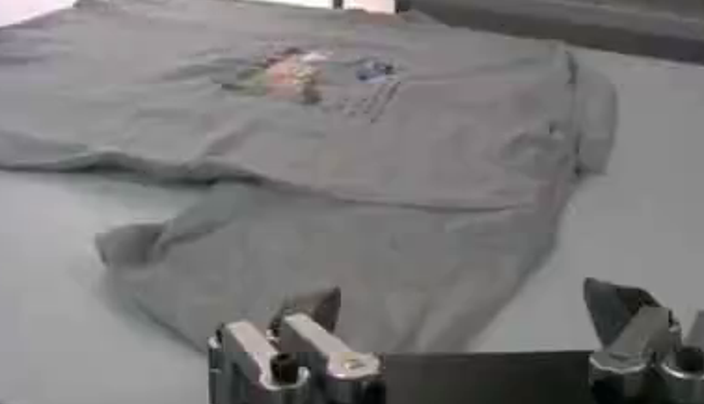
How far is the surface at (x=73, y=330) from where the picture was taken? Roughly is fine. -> 11 inches
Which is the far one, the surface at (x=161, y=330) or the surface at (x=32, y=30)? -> the surface at (x=32, y=30)
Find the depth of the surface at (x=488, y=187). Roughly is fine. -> 15 inches
